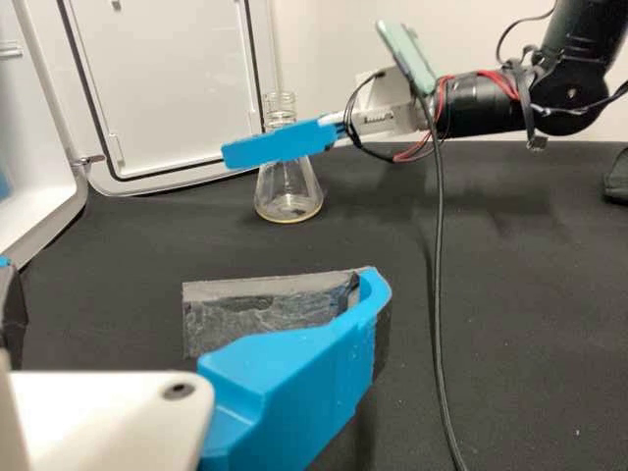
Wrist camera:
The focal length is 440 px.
range the surface at x=342, y=69 to the surface at x=478, y=409: 56.4 cm
range the surface at x=523, y=430 to the surface at x=372, y=402: 8.4 cm
range the surface at x=189, y=20 to the surface at x=573, y=380: 54.1 cm
